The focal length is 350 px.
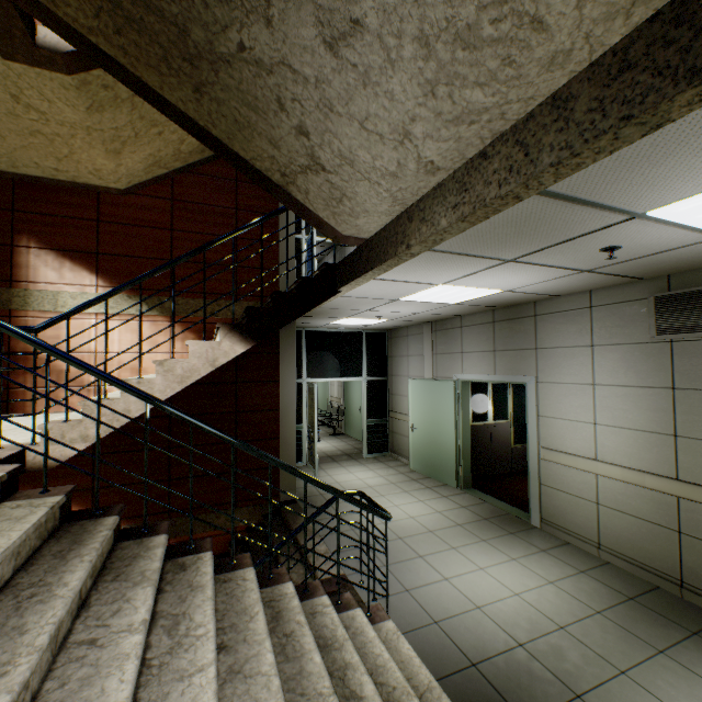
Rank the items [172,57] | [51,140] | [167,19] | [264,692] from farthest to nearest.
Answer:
[51,140] → [172,57] → [167,19] → [264,692]

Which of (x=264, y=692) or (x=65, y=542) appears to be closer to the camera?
(x=264, y=692)

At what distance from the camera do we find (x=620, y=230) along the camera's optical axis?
2422mm

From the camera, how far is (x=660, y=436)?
3.74 meters

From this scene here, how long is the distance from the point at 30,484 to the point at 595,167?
7.05m

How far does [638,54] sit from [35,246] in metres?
6.73

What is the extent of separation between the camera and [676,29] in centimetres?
107

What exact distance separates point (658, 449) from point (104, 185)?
310 inches

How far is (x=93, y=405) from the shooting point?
9.80ft

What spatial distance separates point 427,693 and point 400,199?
333 centimetres

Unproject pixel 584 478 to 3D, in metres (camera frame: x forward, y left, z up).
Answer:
(4.50, -2.99, -1.64)

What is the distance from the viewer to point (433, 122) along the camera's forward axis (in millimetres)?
1692

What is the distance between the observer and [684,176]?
171 cm

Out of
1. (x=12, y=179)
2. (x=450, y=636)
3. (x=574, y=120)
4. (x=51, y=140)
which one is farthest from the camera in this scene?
(x=12, y=179)

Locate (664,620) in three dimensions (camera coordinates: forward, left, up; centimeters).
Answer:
(324, -289, -249)

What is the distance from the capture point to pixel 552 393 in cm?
492

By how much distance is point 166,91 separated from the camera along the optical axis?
2.46m

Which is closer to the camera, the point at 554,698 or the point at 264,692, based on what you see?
the point at 264,692

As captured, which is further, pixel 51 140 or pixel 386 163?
pixel 51 140

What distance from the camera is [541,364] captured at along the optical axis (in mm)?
5082

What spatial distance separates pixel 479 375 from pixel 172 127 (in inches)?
234

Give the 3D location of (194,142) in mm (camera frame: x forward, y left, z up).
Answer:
(5191, 2312, 3091)

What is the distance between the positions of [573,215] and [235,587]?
3271mm
